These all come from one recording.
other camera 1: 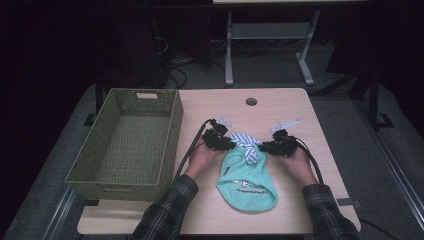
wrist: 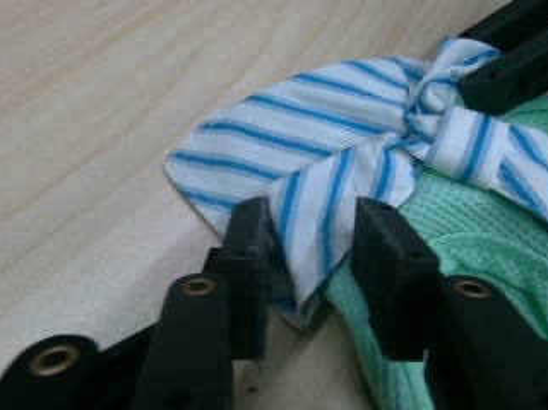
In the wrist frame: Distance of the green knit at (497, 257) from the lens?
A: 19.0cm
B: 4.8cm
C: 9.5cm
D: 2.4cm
C
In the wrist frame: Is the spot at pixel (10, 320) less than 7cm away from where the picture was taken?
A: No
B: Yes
A
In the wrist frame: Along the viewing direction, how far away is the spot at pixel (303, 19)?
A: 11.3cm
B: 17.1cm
B
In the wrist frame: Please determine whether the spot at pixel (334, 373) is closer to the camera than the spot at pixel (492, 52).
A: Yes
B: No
A
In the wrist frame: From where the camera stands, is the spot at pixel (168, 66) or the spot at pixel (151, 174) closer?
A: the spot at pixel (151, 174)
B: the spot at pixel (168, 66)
A
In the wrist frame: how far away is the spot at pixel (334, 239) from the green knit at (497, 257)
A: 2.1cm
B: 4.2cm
B
